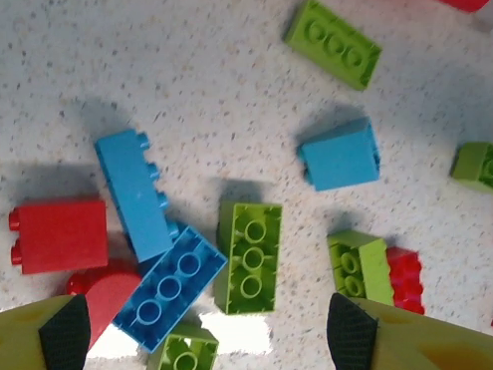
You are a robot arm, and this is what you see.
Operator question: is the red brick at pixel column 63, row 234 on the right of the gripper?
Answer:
No
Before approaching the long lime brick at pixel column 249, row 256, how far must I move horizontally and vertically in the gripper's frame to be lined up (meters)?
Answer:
right by 0.023, then down by 0.075
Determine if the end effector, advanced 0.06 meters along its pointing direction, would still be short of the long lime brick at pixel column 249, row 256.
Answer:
Yes
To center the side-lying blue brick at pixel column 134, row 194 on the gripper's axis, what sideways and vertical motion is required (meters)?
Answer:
left by 0.037, then down by 0.022
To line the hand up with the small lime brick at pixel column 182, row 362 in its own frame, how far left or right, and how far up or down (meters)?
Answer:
left by 0.015, then down by 0.119
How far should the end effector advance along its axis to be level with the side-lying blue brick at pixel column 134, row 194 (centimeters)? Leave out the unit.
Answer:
9.5
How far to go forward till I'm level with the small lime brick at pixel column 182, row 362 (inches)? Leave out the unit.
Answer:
3.0
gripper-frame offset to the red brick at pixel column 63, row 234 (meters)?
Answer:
left by 0.068, then down by 0.033, then forward by 0.078
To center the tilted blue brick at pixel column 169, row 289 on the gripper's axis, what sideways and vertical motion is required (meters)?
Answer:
left by 0.021, then down by 0.078
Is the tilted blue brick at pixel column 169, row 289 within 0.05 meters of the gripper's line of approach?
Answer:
No
